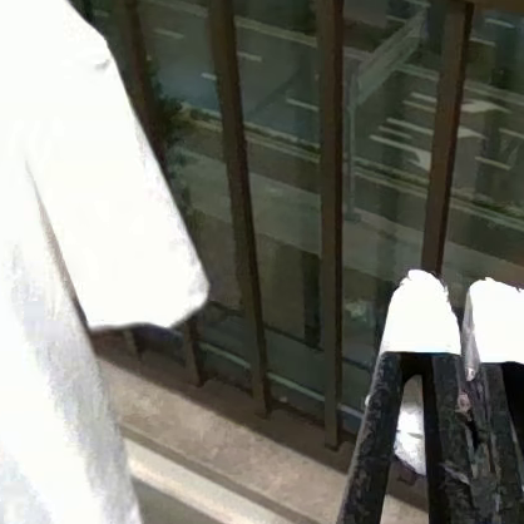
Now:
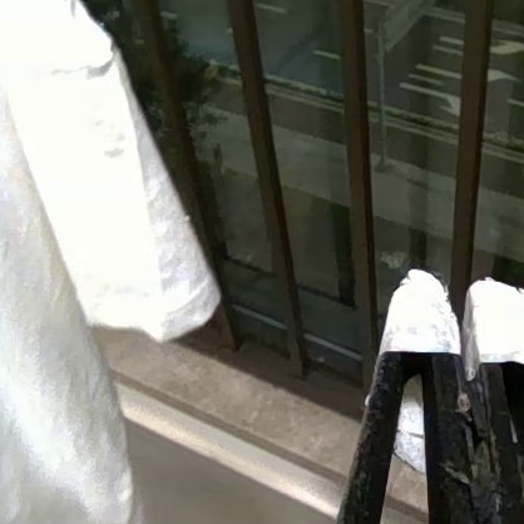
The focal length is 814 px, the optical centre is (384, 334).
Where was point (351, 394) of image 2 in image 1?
[312, 434]
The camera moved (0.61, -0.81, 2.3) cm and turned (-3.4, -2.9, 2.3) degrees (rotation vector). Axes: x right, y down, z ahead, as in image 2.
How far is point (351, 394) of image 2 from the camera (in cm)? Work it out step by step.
Match in image 1: (312, 434)
Lens distortion: small
With the camera's turn undone = (312, 434) rotated by (3.4, 2.9, -2.3) degrees = (357, 387)
Parallax in y = 387 − 394 = -7 px, too small to triangulate
Depth by eye ≈ 124.5 cm
